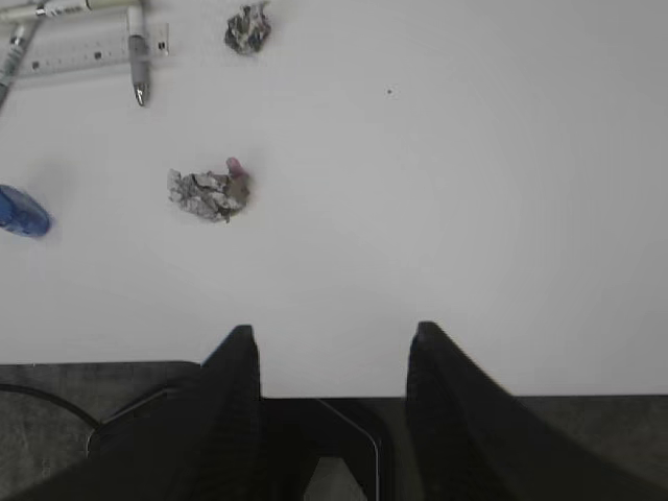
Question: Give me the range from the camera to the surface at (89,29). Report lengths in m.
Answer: 0.401 m

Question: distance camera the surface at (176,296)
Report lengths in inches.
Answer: 13.7 in

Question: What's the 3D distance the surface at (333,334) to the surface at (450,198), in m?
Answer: 0.118 m

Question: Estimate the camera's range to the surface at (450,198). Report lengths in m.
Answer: 0.340 m

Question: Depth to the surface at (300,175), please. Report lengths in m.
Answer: 0.356 m

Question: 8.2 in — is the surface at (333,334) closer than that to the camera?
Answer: no

